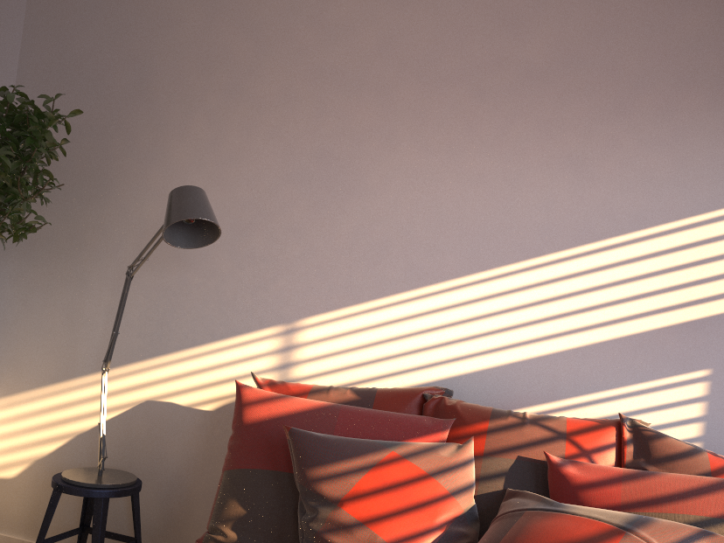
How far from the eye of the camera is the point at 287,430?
232cm

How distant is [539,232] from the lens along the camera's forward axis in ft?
9.41

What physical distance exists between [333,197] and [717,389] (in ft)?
5.22

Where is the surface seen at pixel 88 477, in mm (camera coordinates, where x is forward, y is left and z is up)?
(2953, 1047, -791)

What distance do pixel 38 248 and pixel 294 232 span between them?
1.23m

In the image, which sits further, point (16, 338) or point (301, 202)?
point (16, 338)

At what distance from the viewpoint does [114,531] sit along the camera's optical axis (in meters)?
3.27

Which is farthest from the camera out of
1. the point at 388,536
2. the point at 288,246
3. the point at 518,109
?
the point at 288,246

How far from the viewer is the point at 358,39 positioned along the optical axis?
316 centimetres

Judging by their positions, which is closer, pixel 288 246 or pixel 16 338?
pixel 288 246

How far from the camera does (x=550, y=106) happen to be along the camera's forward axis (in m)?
2.90

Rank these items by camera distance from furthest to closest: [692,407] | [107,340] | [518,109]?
[107,340], [518,109], [692,407]

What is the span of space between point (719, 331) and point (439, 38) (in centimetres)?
151

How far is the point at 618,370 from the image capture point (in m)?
2.74

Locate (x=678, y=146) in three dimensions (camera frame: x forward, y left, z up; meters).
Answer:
(2.75, -1.12, 0.44)

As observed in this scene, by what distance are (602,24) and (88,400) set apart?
2.59 metres

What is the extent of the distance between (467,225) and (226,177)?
3.41 ft

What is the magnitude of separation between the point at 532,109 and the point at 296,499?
5.44ft

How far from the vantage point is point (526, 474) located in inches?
94.1

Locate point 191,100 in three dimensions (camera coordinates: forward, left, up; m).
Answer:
(3.36, 0.73, 0.73)

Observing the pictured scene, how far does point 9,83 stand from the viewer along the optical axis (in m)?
3.60

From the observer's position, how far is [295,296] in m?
3.13

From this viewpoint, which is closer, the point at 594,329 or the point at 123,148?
the point at 594,329
